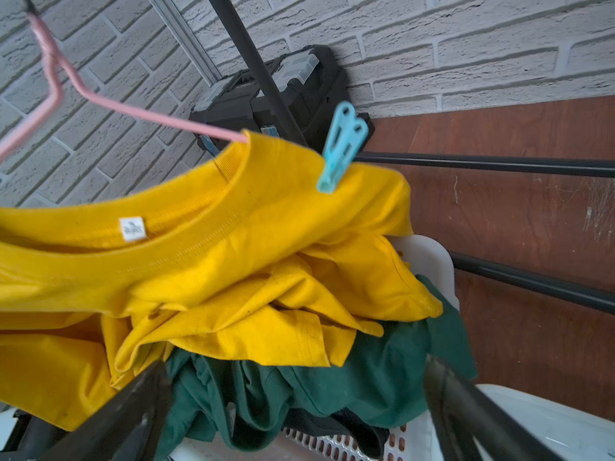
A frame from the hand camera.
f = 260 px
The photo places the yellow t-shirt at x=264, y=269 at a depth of 8.7 inches.
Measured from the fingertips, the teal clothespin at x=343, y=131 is 5.2 inches away.
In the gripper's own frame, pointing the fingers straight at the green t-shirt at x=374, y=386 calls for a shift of 2.5 inches right and 4.8 inches down.
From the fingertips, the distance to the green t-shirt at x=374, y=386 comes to 6.2 inches.
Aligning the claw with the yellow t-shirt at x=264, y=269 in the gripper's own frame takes 1.2 inches left and 1.6 inches down.
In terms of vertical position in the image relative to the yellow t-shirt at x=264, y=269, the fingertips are further down.
